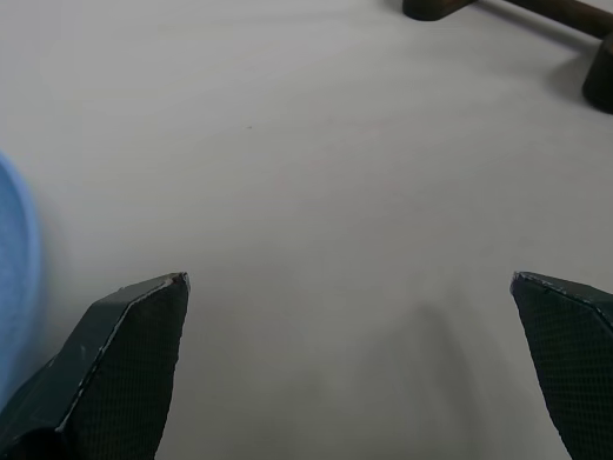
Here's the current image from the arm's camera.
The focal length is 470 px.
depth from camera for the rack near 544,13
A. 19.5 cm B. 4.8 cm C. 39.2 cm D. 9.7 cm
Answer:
A.
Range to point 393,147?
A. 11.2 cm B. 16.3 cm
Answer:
B.
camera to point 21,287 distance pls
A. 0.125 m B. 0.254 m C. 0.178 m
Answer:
A.
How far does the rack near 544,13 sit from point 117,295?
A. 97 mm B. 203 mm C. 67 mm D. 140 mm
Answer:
B.
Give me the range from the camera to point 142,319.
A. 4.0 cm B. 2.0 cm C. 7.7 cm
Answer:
C.
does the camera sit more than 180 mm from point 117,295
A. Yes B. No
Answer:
B.
